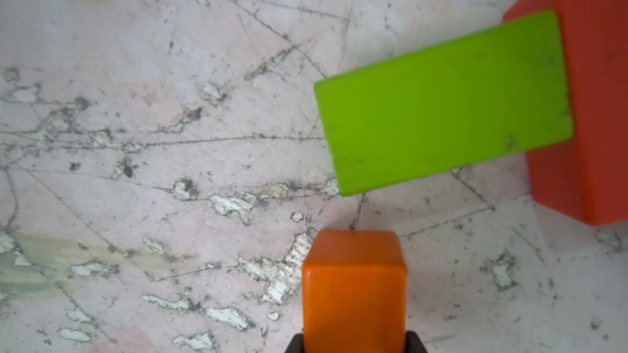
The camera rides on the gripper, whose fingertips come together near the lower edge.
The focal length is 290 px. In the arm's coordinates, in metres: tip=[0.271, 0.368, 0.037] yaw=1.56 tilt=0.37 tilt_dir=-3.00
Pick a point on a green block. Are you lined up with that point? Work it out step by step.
Green block: at (442, 106)
Where the gripper would land: (352, 351)
Gap right in the image ≈ 0.022 m
Gap up in the image ≈ 0.070 m
Image right, in the arm's axes = (cos(yaw), sin(yaw)) = (cos(1.56), sin(1.56)) = (0.011, 1.000)
Image up, in the arm's axes = (-sin(yaw), cos(yaw)) = (-1.000, 0.011)
Move = gap right · image right + gap up · image up = 0.022 · (0.011, 1.000) + 0.070 · (-1.000, 0.011) = (-0.070, 0.023) m
New position = tip + move = (0.271, 0.368) + (-0.070, 0.023) = (0.201, 0.391) m
Distance to move = √((-0.070)² + 0.023²) = 0.074 m
Lined up (within 0.02 m)? 0.074 ≥ 0.02, so no
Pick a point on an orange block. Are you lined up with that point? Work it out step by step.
Orange block: at (353, 286)
Where the gripper would land: (352, 351)
Gap right in the image ≈ 0.001 m
Gap up in the image ≈ 0.026 m
Image right, in the arm's axes = (cos(yaw), sin(yaw)) = (cos(1.56), sin(1.56)) = (0.011, 1.000)
Image up, in the arm's axes = (-sin(yaw), cos(yaw)) = (-1.000, 0.011)
Move = gap right · image right + gap up · image up = 0.001 · (0.011, 1.000) + 0.026 · (-1.000, 0.011) = (-0.026, 0.001) m
New position = tip + move = (0.271, 0.368) + (-0.026, 0.001) = (0.245, 0.369) m
Distance to move = √((-0.026)² + 0.001²) = 0.026 m
Lined up (within 0.02 m)? 0.026 ≥ 0.02, so no
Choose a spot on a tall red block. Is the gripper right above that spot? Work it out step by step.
Tall red block: at (622, 78)
Where the gripper would land: (352, 351)
Gap right in the image ≈ 0.063 m
Gap up in the image ≈ 0.076 m
Image right, in the arm's axes = (cos(yaw), sin(yaw)) = (cos(1.56), sin(1.56)) = (0.011, 1.000)
Image up, in the arm's axes = (-sin(yaw), cos(yaw)) = (-1.000, 0.011)
Move = gap right · image right + gap up · image up = 0.063 · (0.011, 1.000) + 0.076 · (-1.000, 0.011) = (-0.075, 0.064) m
New position = tip + move = (0.271, 0.368) + (-0.075, 0.064) = (0.196, 0.432) m
Distance to move = √((-0.075)² + 0.064²) = 0.099 m
Lined up (within 0.02 m)? 0.099 ≥ 0.02, so no
